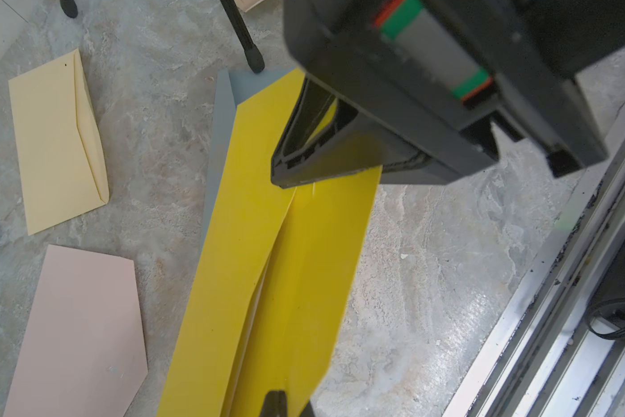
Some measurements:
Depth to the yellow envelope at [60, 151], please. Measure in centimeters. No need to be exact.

38 centimeters

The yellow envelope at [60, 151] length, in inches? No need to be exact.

8 inches

